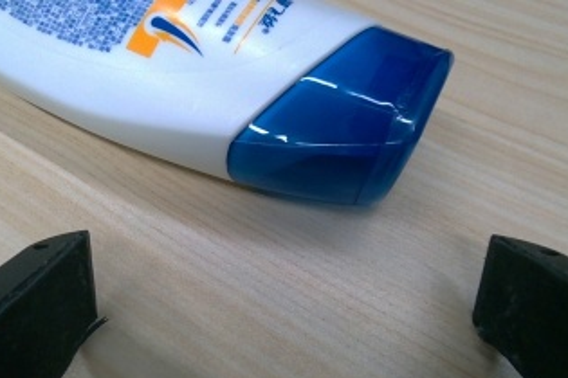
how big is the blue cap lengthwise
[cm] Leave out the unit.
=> 4.5
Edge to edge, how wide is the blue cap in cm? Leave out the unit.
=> 3.0
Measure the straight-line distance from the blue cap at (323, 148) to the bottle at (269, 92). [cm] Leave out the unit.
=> 1.8
